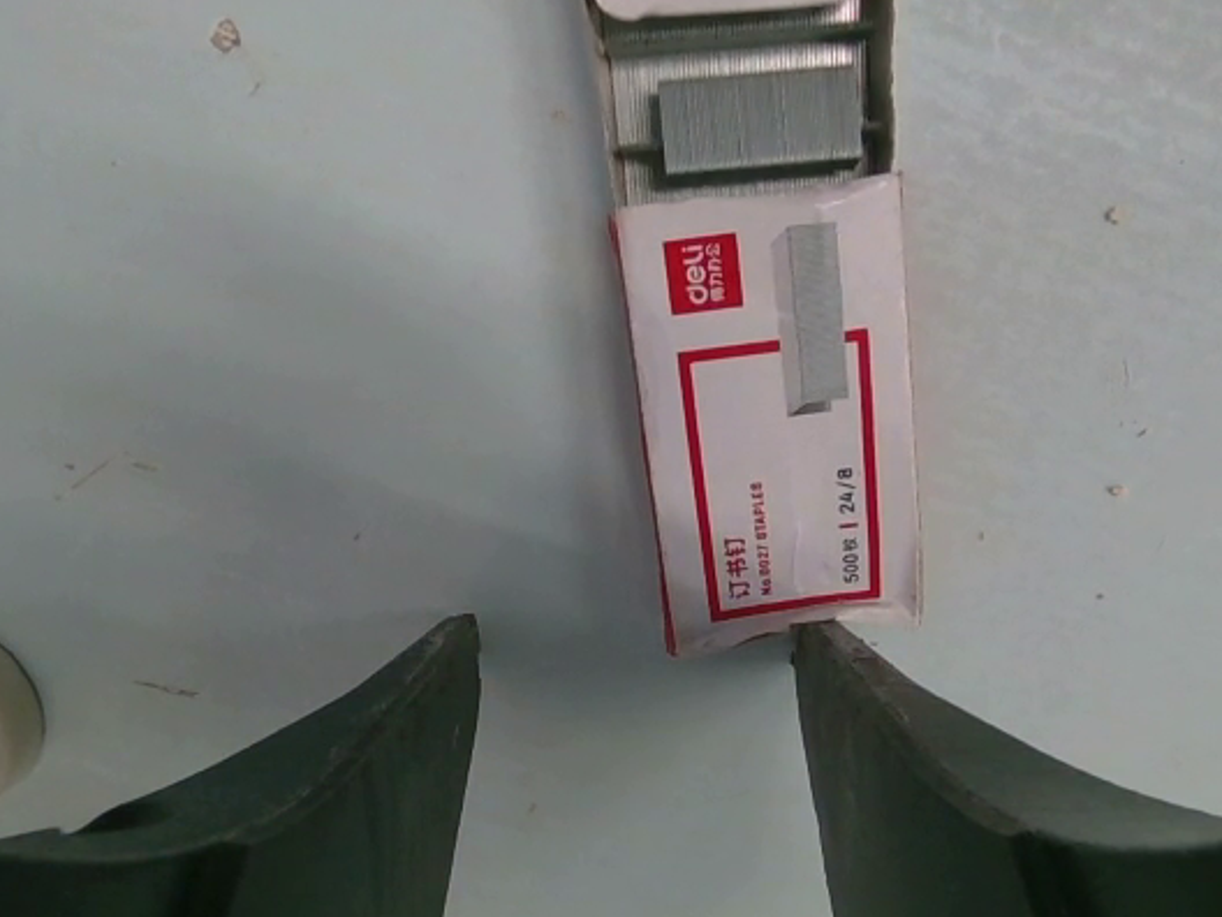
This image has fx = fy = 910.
- How wide do my fingers need to spread to hold the small grey staple strip seen at <764, 121>? Measure in centimetres. Answer in a sentence.
- The width across the small grey staple strip seen at <764, 121> works out to 1.2 cm.
- Tell me how long the small grey staple strip seen at <764, 121> is, end to end. Measure in centimetres. Answer in a sentence.
- The estimate for the length of the small grey staple strip seen at <764, 121> is 2.7 cm.
